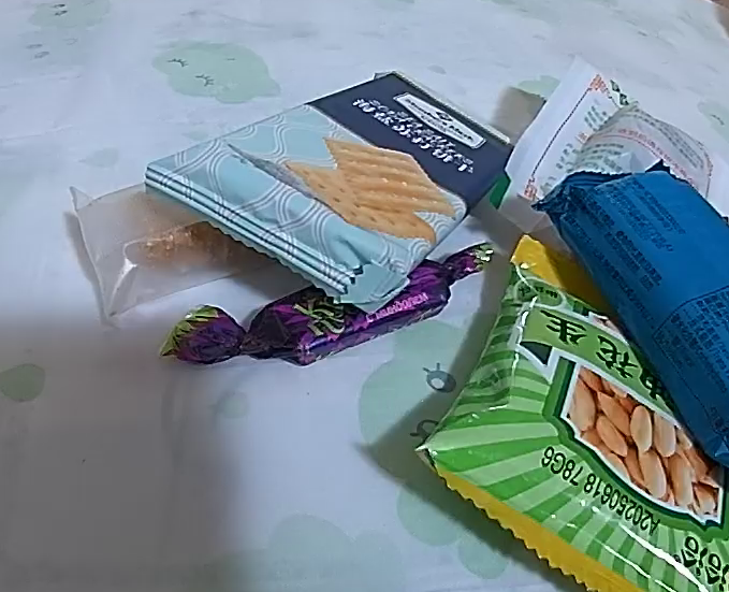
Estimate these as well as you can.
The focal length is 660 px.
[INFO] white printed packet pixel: <596, 131>
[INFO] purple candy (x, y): <327, 314>
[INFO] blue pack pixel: <693, 314>
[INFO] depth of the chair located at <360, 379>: can't see any chair
